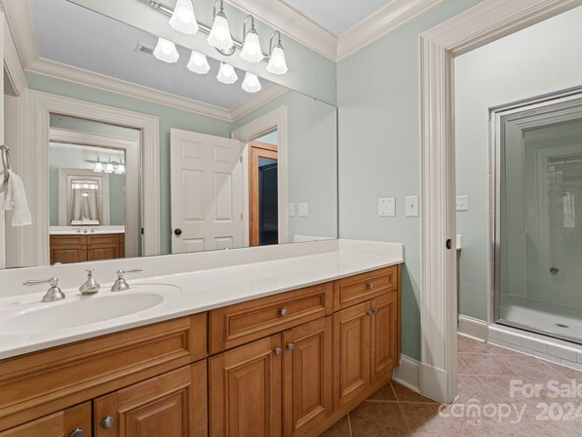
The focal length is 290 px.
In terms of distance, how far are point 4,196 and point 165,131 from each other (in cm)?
69

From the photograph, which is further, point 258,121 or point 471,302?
point 471,302

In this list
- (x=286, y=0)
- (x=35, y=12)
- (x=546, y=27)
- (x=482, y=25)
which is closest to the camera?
(x=35, y=12)

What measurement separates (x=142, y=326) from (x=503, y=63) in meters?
3.02

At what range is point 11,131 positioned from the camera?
110 centimetres

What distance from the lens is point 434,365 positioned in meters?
1.66

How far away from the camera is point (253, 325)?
1098 mm

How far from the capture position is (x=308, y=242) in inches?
81.4

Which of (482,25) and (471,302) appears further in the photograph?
(471,302)

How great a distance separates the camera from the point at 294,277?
1.38m

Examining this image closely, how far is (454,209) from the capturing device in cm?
165

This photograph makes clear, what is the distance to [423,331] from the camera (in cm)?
171

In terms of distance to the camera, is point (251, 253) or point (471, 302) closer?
point (251, 253)

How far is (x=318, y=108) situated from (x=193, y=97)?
36.4 inches

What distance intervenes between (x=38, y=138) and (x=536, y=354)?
330 cm

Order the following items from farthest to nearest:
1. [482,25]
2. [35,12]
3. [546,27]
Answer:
[546,27]
[482,25]
[35,12]

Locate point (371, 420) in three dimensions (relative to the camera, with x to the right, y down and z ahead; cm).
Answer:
(43, 106, 149)

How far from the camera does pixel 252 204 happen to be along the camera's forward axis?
72.5 inches

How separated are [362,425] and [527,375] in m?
1.29

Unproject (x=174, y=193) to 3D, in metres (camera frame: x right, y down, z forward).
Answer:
(-0.61, -0.13, 1.52)

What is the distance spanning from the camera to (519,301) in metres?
2.46

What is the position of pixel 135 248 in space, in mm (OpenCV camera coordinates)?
(-731, 141, 1379)

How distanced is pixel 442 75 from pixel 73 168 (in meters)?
1.91
